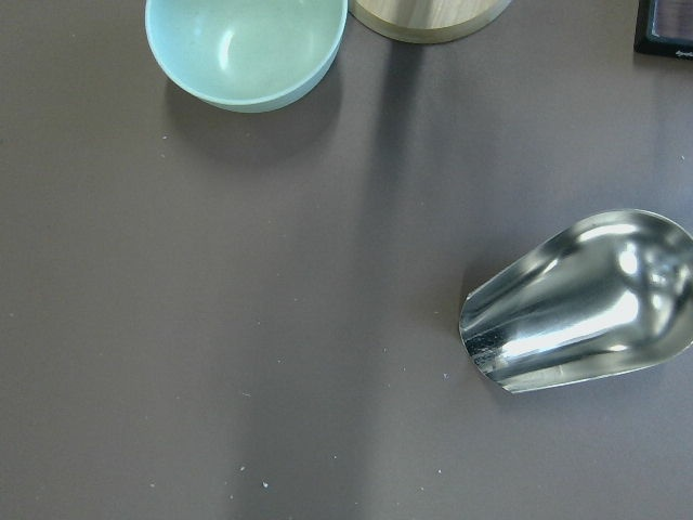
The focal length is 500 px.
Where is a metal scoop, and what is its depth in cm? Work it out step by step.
Location: (596, 303)
Opposite edges: (565, 230), (594, 378)
Apparent span = √((594 − 565)² + (378 − 230)²) = 151 px
Real span ≈ 10.0 cm
Depth = focal length × real span ÷ apparent span = 500 × 10.0 ÷ 151 = 33.1 cm
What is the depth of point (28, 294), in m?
0.375
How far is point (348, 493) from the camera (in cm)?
34.1
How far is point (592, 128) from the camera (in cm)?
36.2
